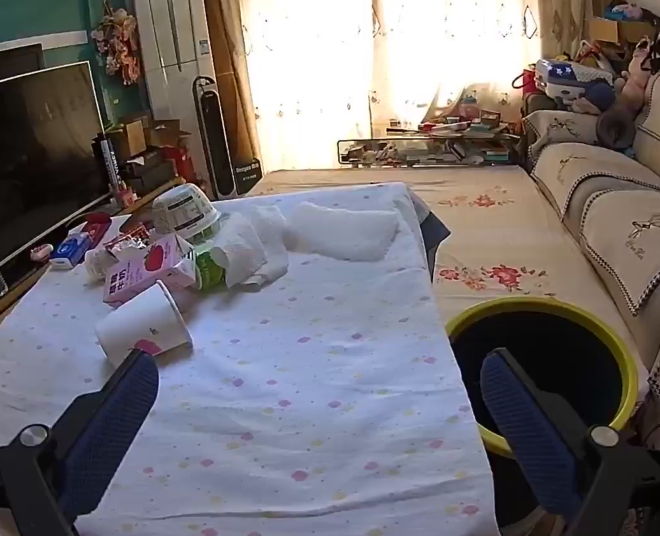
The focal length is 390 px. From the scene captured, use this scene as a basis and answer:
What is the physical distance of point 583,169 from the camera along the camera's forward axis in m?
1.420

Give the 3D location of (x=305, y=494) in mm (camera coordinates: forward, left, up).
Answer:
(234, 16, -154)

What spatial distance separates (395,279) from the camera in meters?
0.442

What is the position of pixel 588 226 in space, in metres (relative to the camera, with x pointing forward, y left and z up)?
(1.245, -0.979, 0.141)

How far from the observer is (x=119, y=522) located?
0.680 feet

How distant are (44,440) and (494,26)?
3.121m

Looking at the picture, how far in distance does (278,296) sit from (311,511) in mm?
261

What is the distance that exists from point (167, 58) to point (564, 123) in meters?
2.667

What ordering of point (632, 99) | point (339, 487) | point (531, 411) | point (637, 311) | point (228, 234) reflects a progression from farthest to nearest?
point (632, 99)
point (637, 311)
point (228, 234)
point (339, 487)
point (531, 411)

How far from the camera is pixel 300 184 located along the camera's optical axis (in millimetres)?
2545

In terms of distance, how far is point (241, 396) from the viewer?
31.9cm

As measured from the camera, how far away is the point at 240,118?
9.669 ft

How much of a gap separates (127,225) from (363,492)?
57.9 cm

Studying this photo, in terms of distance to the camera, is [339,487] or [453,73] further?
[453,73]

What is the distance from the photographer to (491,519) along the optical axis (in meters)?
0.199

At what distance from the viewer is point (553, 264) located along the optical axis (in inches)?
52.94

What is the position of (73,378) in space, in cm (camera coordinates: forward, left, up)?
(35.3, 28.1, -12.6)

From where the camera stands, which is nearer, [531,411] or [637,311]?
[531,411]

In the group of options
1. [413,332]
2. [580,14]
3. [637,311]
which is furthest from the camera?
[580,14]

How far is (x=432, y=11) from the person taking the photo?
2342 mm

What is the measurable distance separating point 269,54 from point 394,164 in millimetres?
1343

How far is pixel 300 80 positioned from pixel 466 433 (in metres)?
3.043

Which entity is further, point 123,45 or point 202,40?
point 202,40
